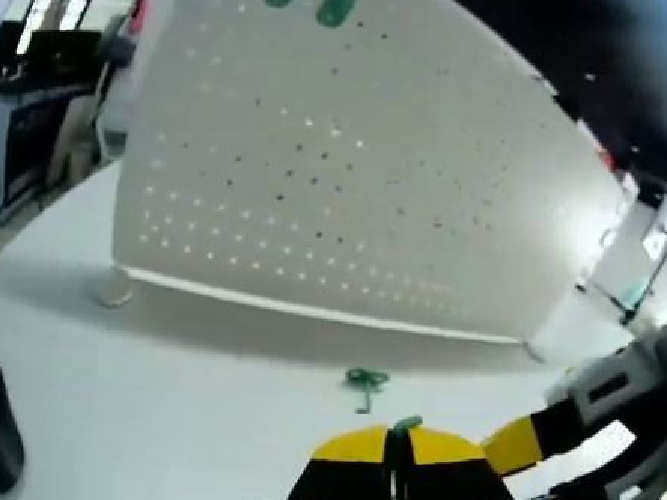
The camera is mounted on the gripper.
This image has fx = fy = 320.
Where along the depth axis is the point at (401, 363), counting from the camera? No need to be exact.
36cm
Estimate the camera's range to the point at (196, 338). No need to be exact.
28cm
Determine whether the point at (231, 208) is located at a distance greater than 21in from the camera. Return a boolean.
false
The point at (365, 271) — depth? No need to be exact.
37cm
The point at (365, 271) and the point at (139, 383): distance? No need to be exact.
27cm
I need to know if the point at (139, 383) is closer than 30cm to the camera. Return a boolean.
true
